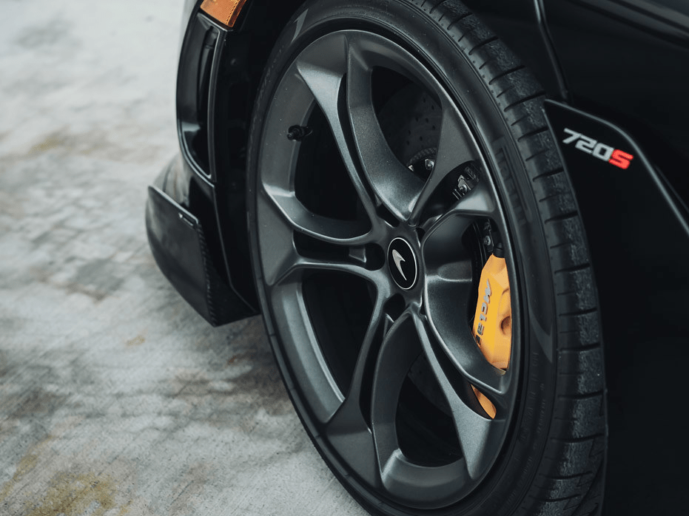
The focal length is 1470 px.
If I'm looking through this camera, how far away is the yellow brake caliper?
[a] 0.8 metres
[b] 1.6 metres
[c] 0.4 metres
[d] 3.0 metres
[b]
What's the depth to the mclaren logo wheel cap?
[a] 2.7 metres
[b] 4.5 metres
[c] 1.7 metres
[c]
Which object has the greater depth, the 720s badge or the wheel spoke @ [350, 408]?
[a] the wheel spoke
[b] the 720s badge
[a]
